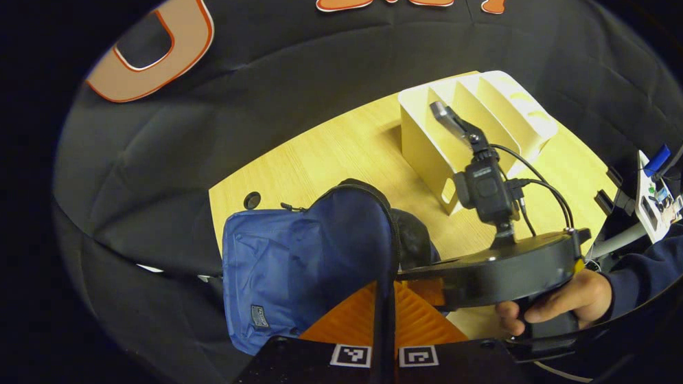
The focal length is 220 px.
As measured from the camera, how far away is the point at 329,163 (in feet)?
1.899

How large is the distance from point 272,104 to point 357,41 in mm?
262

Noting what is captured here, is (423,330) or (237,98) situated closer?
(423,330)

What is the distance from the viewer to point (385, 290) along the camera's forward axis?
123 mm

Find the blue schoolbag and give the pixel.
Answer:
[284, 267]

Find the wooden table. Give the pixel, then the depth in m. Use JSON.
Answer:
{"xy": [346, 153], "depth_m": 0.583}

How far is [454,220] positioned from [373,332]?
1.358 feet

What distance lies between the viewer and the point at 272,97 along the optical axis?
1.524 ft

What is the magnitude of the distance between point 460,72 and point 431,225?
2.330 feet

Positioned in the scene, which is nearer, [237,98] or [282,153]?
[237,98]

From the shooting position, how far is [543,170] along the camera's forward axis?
1.377 ft

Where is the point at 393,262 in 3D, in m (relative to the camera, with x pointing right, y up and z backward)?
(0.034, -0.055, -0.139)

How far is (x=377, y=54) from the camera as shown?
17.84 inches

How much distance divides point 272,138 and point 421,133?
0.422 m

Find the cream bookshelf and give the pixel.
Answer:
(469, 119)

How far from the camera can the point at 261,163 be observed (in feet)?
2.079

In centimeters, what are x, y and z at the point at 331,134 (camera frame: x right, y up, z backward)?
(-3.5, 19.1, -63.2)

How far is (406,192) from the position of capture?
19.23 inches

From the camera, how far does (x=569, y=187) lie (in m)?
0.364

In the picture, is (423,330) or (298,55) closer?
(423,330)
